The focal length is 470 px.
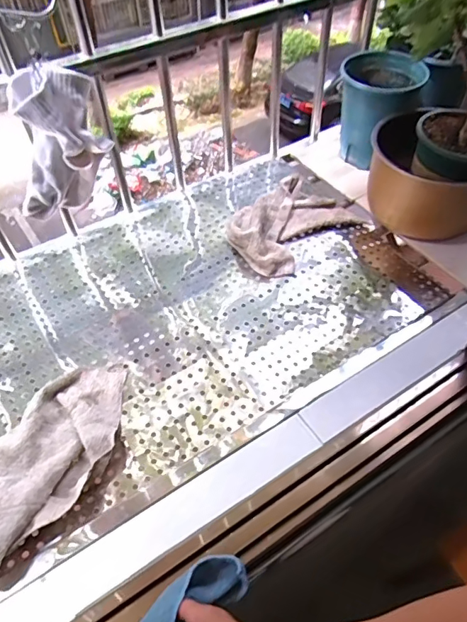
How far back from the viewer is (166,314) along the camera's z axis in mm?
775

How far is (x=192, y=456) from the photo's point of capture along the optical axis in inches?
24.25

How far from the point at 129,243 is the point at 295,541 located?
1.940ft

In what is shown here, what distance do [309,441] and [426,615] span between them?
303mm

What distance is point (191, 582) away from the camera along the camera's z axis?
0.474m

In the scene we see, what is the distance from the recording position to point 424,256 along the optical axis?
0.848 meters

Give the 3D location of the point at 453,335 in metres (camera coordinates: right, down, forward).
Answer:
(0.349, 0.040, 0.726)

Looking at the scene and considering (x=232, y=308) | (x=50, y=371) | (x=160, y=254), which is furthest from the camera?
(x=160, y=254)

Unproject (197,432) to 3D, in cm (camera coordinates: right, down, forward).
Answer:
(-4.8, 16.9, 63.7)

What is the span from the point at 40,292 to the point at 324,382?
497 mm

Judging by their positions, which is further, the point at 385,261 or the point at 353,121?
the point at 353,121

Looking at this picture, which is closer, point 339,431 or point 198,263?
point 339,431

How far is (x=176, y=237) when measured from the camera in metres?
0.892

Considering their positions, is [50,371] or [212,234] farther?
[212,234]

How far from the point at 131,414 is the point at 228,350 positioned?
0.570 ft

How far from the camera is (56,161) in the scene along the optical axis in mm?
644

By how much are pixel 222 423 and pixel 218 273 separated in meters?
0.296

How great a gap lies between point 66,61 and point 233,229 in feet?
1.107

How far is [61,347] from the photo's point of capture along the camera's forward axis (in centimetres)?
74.5

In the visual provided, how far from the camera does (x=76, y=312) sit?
0.784 metres

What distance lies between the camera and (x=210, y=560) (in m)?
0.476

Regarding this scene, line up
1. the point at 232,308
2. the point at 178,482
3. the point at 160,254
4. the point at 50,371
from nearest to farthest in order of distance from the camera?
the point at 178,482 < the point at 50,371 < the point at 232,308 < the point at 160,254

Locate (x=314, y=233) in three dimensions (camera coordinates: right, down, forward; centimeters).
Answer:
(15.2, -13.9, 87.5)
